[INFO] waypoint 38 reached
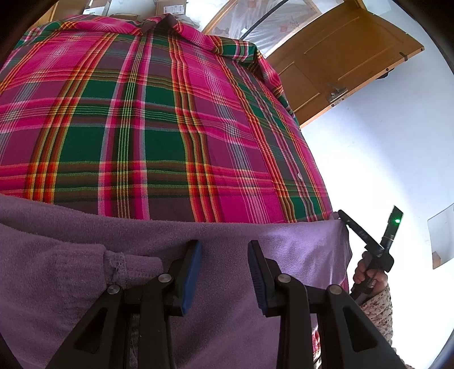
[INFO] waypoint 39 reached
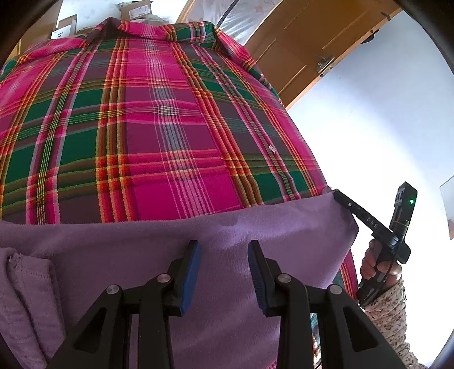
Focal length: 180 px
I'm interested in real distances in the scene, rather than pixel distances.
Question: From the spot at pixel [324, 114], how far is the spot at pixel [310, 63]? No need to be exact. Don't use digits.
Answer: Forty-three centimetres.

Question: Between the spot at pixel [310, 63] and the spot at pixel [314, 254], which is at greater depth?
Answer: The spot at pixel [310, 63].

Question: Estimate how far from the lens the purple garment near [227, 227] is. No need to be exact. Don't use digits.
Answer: Fourteen centimetres.

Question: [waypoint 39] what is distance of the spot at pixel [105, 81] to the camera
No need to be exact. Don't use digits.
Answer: Fifteen centimetres.

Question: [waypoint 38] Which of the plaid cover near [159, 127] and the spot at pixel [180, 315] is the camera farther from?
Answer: The plaid cover near [159, 127].

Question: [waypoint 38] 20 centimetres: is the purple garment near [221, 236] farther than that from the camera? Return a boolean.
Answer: False

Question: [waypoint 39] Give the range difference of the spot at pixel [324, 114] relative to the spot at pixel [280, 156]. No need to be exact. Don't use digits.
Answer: Eighty-three centimetres.

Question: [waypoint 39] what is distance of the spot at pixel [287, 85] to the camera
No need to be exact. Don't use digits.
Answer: One hundred one centimetres.

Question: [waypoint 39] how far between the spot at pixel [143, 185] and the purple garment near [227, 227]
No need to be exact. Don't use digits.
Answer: Eight centimetres.

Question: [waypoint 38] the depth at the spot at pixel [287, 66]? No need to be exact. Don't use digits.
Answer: One hundred nineteen centimetres.

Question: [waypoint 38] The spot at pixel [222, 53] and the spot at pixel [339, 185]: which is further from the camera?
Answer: The spot at pixel [339, 185].

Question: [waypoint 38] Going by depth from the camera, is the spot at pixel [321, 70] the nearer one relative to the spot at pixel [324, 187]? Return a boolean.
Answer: False

